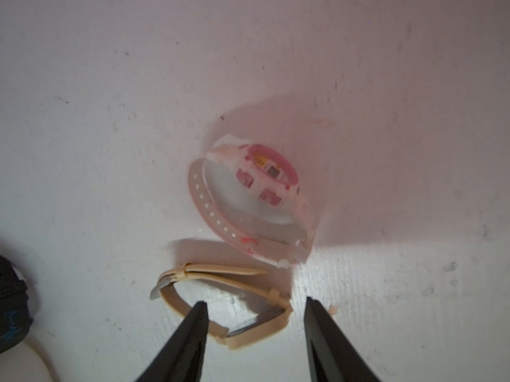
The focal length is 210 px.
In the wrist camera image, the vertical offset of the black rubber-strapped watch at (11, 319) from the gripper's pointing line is 5.7 cm down.
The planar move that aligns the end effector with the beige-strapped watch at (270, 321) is 0.5 cm right and 3.0 cm down.
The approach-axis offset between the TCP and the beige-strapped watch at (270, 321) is 1.6 cm.
